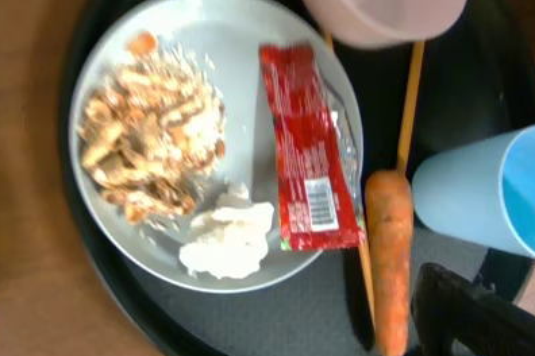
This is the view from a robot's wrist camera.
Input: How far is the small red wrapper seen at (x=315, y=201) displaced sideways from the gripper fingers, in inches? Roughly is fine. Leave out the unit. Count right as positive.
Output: 3
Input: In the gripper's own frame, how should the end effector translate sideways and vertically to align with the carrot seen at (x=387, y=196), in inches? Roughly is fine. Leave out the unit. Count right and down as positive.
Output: 5, 4
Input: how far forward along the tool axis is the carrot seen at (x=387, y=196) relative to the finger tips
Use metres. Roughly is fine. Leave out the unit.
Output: 0.17
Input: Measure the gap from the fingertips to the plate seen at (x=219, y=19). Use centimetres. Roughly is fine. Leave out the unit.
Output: 23
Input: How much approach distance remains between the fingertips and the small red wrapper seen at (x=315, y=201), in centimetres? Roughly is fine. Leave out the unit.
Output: 16
